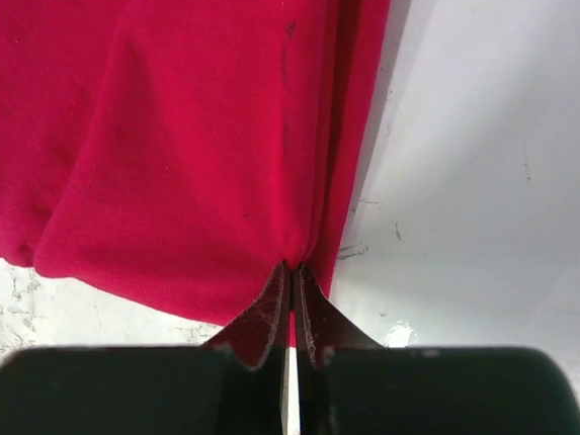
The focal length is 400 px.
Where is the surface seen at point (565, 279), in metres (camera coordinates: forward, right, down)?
(0.117, 0.083, 0.019)

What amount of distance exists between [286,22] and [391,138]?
46 mm

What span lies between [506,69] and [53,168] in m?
0.17

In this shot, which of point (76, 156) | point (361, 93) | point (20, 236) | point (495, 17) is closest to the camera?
point (495, 17)

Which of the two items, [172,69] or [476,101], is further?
[172,69]

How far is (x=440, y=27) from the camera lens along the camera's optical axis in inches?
4.03

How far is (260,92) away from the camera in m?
0.13

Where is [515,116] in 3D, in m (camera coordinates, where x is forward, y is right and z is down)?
(0.104, 0.060, -0.027)

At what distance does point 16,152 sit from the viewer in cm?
17.1

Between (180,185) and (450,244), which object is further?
(180,185)

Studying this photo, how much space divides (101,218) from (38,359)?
149 millimetres

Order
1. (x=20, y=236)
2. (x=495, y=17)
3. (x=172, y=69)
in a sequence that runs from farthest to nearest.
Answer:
(x=20, y=236) → (x=172, y=69) → (x=495, y=17)

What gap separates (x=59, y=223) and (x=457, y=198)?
0.545 ft

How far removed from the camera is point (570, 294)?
11.8cm

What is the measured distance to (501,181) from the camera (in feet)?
0.37

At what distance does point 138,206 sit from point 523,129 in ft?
0.46

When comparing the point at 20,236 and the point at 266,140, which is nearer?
the point at 266,140

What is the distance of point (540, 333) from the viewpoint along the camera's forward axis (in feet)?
0.42

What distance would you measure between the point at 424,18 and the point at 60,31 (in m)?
0.13

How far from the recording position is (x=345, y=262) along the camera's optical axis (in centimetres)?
14.9

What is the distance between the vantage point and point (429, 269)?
0.442ft

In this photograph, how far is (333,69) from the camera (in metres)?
0.12

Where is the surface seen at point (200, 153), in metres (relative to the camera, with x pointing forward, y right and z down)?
(0.148, -0.033, -0.024)
